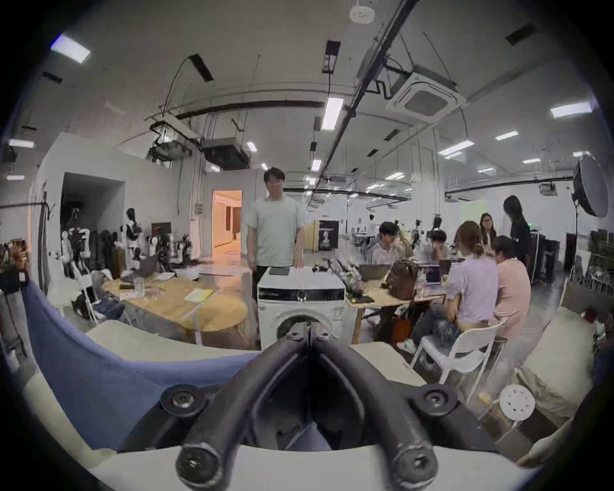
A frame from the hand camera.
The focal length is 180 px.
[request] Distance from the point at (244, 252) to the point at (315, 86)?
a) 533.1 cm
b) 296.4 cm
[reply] a)
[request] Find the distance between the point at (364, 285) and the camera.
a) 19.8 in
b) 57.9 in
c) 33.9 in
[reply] b)
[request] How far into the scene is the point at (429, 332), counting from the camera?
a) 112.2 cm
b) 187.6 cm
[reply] a)
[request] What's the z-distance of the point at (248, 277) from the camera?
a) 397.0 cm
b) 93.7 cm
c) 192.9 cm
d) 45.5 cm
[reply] a)
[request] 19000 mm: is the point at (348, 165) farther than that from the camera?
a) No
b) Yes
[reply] a)
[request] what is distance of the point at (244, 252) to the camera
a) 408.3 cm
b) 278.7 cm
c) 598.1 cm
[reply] c)
